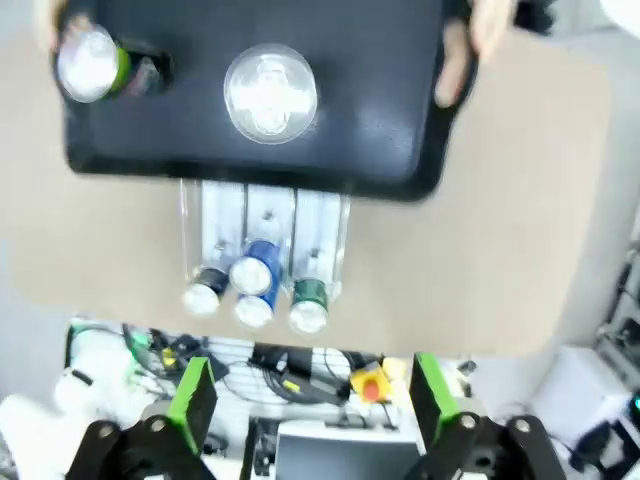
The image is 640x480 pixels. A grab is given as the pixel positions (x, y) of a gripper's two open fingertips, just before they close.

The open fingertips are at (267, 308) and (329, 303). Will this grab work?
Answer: No

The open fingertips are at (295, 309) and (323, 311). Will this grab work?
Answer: No

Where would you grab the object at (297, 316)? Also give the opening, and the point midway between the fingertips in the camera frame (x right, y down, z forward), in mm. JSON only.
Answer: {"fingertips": [[284, 304], [334, 308]], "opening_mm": 68, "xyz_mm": [-15, 77, 485]}

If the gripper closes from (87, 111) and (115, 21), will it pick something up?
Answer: Yes

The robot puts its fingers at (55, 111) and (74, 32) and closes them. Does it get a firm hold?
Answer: No

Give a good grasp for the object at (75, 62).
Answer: [[82, 111], [83, 22]]

